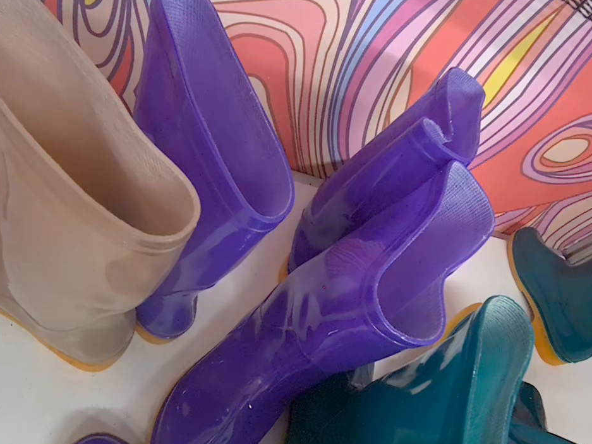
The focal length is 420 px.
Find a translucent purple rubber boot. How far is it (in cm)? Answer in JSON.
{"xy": [429, 138], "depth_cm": 31.7}
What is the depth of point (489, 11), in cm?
47.8
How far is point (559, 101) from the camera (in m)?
0.590
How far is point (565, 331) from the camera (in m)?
0.673
